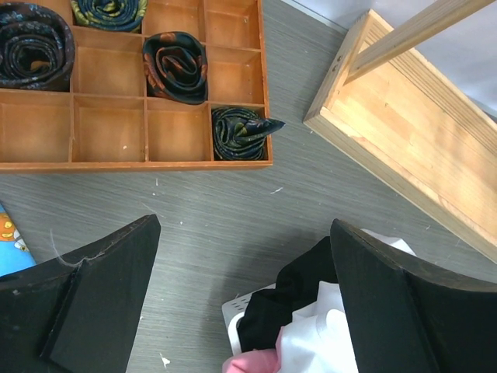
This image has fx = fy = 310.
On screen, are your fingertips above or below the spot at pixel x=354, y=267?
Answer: Above
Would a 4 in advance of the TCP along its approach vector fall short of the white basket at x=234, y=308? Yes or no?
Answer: No
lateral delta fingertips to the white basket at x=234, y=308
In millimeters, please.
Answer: 17 mm to the left
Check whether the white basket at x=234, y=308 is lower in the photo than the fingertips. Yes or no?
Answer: Yes
